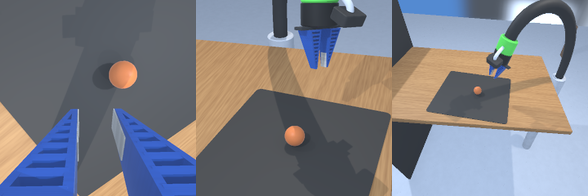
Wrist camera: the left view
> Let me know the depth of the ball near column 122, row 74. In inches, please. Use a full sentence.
From the viewpoint of this photo, the ball near column 122, row 74 is 9.0 inches away.
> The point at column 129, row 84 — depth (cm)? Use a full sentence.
From where the picture was taken, the point at column 129, row 84 is about 23.6 centimetres away.
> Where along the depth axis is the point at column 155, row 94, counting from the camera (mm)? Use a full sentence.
In camera coordinates, the point at column 155, row 94 has a depth of 301 millimetres.
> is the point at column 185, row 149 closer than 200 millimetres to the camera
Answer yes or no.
no
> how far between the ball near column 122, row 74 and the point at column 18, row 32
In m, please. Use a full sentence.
The vector from the ball near column 122, row 74 to the point at column 18, row 32 has a length of 0.158 metres.
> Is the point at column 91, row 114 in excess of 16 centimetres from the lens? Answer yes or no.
yes
